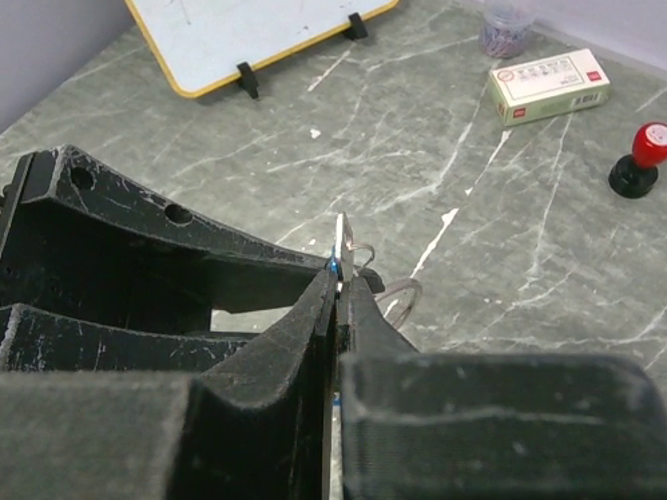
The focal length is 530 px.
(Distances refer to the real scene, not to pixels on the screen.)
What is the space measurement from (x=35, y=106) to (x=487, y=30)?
555 millimetres

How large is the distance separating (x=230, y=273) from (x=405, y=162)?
38.3cm

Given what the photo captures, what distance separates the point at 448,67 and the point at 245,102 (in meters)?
0.24

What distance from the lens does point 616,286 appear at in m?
0.46

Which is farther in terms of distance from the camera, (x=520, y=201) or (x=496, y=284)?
(x=520, y=201)

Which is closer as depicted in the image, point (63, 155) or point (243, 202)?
point (63, 155)

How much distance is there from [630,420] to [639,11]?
0.67 meters

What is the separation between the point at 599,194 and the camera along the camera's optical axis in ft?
1.65

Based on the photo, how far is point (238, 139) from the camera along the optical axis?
58.7 centimetres

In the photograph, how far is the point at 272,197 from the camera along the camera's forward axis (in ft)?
1.79

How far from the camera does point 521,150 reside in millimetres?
537

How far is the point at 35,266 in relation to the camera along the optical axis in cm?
15.9

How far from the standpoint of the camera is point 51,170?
6.27 inches

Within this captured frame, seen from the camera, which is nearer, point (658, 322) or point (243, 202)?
point (658, 322)

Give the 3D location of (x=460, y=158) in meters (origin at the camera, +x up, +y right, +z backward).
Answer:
(0.096, 0.133, -0.541)

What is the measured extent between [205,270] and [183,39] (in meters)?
0.47

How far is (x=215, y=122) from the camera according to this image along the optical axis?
60.2cm

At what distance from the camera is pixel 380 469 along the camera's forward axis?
0.03 metres

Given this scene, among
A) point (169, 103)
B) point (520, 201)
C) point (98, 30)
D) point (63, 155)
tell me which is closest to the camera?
point (63, 155)

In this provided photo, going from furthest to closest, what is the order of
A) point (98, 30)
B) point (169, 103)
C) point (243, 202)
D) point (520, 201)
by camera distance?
1. point (98, 30)
2. point (169, 103)
3. point (243, 202)
4. point (520, 201)

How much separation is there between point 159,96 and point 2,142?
189 millimetres

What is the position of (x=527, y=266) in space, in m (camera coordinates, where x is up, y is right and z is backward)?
(-0.015, 0.179, -0.478)

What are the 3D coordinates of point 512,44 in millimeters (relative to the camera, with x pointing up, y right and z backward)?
(237, 207, -582)
